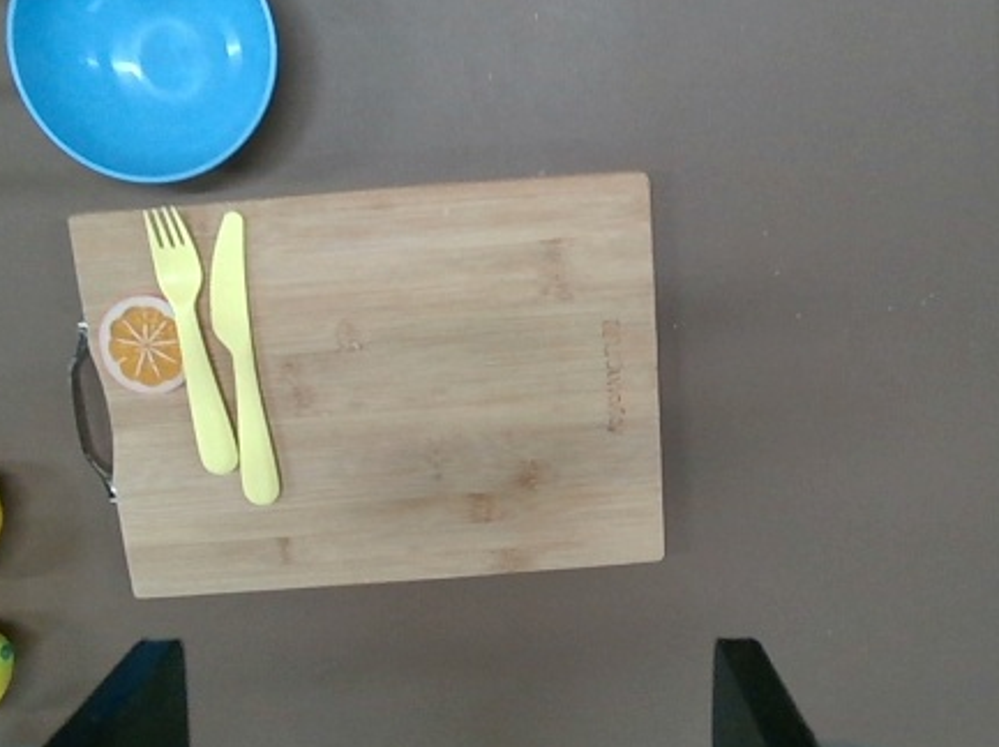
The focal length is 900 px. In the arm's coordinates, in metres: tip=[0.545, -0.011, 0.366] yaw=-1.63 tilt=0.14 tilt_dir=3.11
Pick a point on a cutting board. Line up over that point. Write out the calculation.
Cutting board: at (432, 381)
Spot straight below the gripper: (486, 286)
Gap right in the image ≈ -0.034 m
Gap up in the image ≈ -0.056 m
Image right, in the arm's axes = (cos(yaw), sin(yaw)) = (cos(-1.63), sin(-1.63)) = (-0.059, -0.998)
Image up, in the arm's axes = (-sin(yaw), cos(yaw)) = (0.998, -0.059)
Move = gap right × image right + gap up × image up = -0.034 × (-0.059, -0.998) + (-0.056) × (0.998, -0.059) = (-0.054, 0.037) m
Goal = tip + move = (0.545, -0.011) + (-0.054, 0.037) = (0.491, 0.026) m
Distance to move = √((-0.054)² + 0.037²) = 0.065 m
Lined up before the move (within 0.02 m)? 0.065 ≥ 0.02, so no
